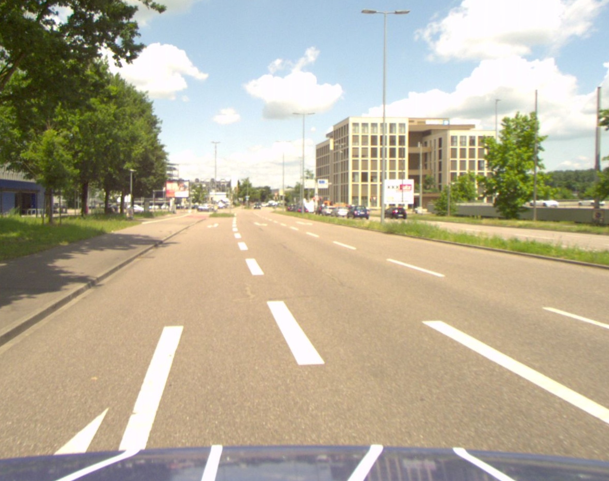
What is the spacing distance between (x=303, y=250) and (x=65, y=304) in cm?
1005

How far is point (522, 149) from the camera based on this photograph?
4763cm

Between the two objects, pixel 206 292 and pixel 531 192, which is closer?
pixel 206 292

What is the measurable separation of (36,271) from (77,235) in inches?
336

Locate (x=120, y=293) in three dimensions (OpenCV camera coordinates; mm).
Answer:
(-3684, 1051, 8846)

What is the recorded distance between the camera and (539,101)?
44.3 meters

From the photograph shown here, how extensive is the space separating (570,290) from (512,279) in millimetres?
1161

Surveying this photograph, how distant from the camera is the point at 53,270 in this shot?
10.7 metres

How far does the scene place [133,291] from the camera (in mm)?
9100

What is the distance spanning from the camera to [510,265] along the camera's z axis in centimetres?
1259

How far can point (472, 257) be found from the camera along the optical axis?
14.7m

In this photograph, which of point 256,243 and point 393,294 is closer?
point 393,294

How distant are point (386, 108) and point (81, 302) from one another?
2231 centimetres

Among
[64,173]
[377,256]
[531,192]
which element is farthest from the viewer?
[531,192]

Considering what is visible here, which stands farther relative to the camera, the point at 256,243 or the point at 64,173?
the point at 64,173

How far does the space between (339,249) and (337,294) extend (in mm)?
8122

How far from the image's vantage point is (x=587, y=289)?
9.46 meters

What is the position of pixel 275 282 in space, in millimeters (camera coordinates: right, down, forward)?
(-742, 890, 10211)

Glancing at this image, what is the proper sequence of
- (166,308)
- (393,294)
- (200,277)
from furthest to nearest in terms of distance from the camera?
(200,277) > (393,294) > (166,308)

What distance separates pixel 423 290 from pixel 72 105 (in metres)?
14.2

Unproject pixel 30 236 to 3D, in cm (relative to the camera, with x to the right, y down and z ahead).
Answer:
(-1126, -10, 1755)

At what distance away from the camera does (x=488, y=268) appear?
12260 millimetres

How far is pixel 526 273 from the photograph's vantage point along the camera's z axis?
11.6 metres
